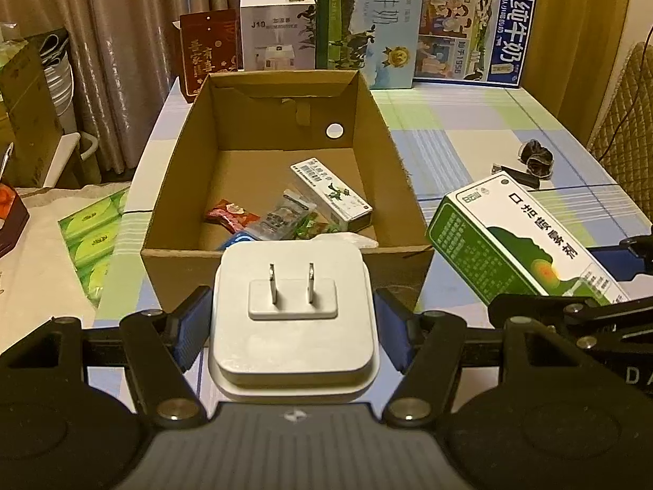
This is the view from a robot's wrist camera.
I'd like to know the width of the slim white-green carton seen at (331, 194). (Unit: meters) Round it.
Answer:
Just about 0.05 meters.
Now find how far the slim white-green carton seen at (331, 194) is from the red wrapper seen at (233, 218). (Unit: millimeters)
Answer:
Around 119 millimeters, point to point.
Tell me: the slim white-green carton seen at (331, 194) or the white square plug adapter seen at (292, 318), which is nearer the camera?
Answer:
Closer: the white square plug adapter
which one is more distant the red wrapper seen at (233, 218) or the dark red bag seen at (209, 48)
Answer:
The dark red bag, I'd say.
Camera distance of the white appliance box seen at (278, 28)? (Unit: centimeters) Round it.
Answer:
The camera is 66 centimeters from the white appliance box seen at (278, 28).
